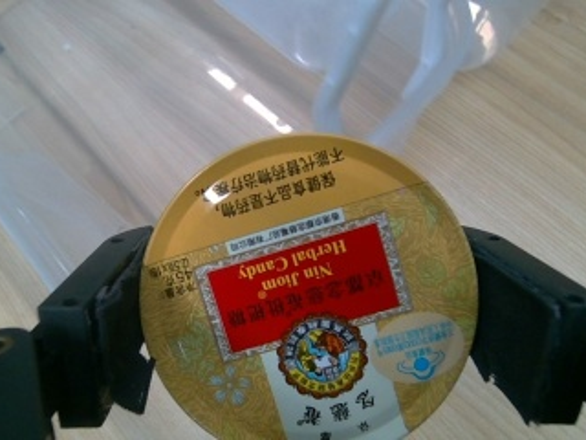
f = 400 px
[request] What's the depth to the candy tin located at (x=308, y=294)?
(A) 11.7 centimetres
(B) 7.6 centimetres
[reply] B
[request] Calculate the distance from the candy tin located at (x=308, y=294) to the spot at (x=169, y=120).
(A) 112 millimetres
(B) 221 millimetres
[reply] B
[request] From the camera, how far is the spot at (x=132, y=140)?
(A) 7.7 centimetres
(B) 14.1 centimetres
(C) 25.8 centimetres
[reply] C
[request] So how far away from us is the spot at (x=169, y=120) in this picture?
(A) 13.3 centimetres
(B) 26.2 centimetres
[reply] B
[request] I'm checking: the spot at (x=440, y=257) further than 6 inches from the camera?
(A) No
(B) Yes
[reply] A
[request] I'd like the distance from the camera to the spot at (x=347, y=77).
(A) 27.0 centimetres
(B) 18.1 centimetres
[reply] A
